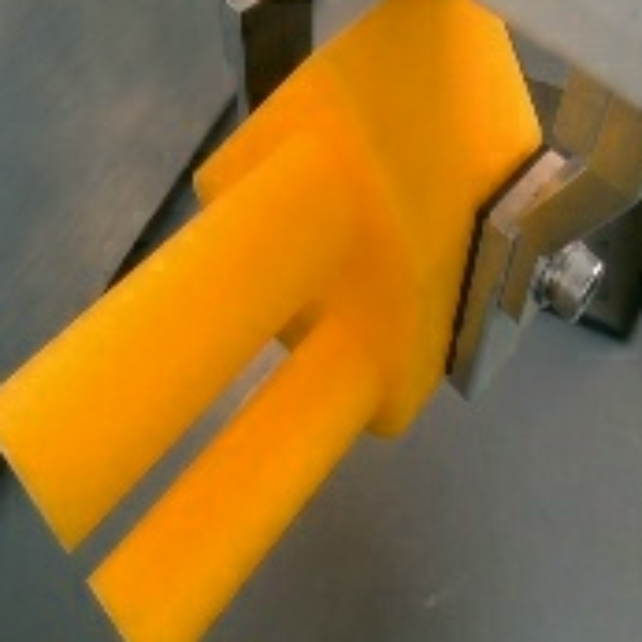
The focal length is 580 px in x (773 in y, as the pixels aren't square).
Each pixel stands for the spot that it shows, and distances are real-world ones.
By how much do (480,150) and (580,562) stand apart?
0.152 m

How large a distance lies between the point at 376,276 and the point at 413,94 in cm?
2.5

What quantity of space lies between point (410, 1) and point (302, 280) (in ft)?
0.139

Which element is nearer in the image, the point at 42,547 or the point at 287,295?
the point at 287,295

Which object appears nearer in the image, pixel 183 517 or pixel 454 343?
pixel 183 517

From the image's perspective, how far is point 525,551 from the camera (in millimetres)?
214

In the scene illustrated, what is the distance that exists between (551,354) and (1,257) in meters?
0.238

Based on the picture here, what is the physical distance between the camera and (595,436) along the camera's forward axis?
23.5cm

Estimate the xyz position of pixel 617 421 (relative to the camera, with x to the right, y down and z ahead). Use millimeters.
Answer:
(124, 31, 238)

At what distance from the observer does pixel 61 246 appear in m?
0.261

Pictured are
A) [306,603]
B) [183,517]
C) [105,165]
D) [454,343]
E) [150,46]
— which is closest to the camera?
[183,517]

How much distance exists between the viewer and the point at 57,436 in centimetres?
7.9

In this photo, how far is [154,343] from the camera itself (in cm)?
8.6

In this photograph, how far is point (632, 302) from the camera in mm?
244

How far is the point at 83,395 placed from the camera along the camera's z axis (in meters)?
0.081

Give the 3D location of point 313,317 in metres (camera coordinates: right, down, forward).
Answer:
(-0.001, 0.000, 0.122)

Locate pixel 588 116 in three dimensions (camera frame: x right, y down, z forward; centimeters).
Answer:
(4.4, -2.5, 9.5)

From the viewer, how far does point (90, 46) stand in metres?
0.286

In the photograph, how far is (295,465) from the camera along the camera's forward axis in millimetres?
106

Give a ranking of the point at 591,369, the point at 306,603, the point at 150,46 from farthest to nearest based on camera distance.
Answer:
the point at 150,46 → the point at 591,369 → the point at 306,603

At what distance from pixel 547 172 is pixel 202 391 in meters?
0.070

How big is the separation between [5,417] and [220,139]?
26.8cm

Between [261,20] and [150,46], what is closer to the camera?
[261,20]
